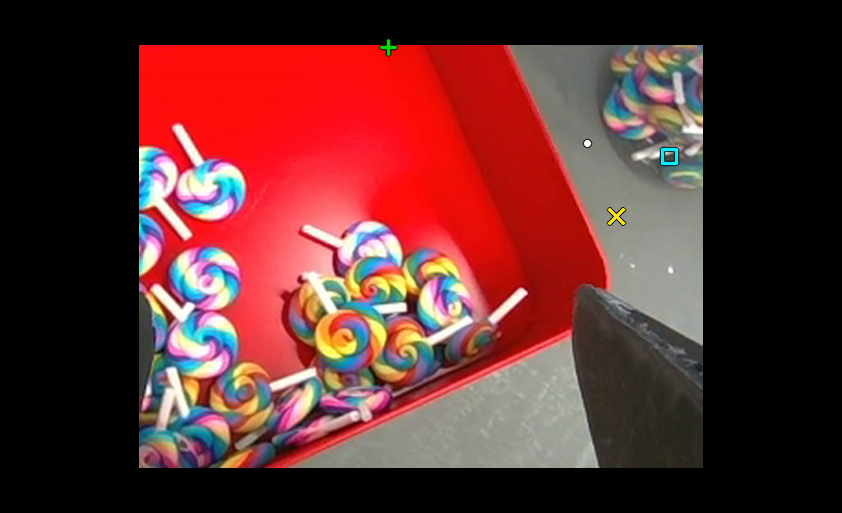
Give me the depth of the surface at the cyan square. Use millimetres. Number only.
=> 342
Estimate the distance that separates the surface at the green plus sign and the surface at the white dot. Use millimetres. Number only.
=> 107
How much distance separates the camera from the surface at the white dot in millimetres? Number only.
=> 351
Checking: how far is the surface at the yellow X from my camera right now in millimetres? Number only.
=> 349
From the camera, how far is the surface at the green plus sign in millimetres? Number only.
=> 320
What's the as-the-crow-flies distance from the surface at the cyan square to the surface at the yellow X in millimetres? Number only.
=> 36
